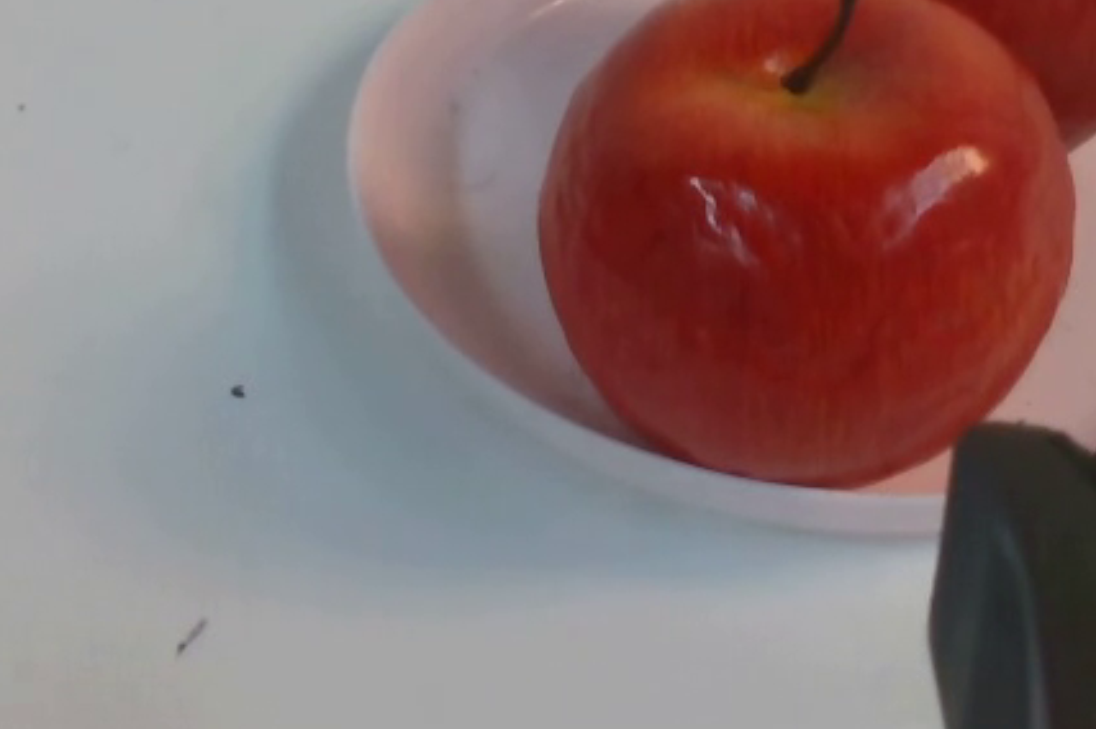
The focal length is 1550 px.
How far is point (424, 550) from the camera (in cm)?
25.8
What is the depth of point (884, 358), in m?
0.220
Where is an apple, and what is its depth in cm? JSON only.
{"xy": [807, 196], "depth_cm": 21.3}
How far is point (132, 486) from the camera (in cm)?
27.0
